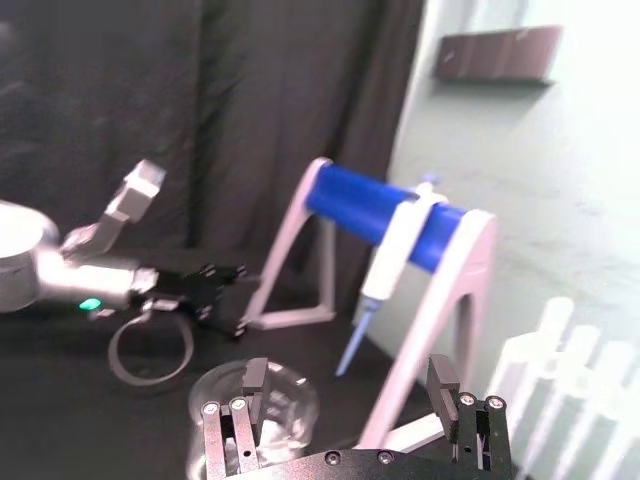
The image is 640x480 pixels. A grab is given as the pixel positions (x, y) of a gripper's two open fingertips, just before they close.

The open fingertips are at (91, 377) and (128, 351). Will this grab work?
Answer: Yes

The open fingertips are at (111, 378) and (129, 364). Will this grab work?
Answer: Yes

